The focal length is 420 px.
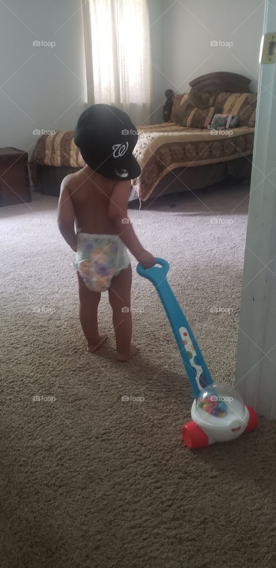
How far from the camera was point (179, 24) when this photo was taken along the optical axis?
4797mm

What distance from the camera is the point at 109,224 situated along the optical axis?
1233mm

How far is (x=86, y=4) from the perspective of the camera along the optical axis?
13.7ft

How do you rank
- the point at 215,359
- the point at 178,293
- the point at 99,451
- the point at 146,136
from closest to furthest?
the point at 99,451 → the point at 215,359 → the point at 178,293 → the point at 146,136

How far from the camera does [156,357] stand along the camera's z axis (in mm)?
1399

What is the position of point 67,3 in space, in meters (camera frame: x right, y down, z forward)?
(-0.68, -2.71, 4.08)

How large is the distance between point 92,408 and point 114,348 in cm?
32

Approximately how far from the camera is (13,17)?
3.73 meters

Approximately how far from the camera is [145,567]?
75 cm

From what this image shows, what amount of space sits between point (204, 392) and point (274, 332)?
227 millimetres

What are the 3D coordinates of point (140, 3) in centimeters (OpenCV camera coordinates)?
(3, -301, 455)

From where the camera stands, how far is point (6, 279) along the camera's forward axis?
2033mm

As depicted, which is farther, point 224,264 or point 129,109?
point 129,109

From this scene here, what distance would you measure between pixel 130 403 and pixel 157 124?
13.4 ft

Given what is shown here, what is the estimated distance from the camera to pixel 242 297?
1048 millimetres

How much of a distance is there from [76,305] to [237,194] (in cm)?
239

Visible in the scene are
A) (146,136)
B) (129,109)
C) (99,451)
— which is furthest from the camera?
(129,109)

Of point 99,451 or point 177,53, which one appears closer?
point 99,451

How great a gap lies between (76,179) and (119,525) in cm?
86

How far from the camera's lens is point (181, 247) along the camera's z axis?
7.94ft

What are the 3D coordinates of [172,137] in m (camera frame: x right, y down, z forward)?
(0.26, -1.10, 3.19)

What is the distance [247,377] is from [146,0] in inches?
190

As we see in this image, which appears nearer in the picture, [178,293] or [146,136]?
[178,293]
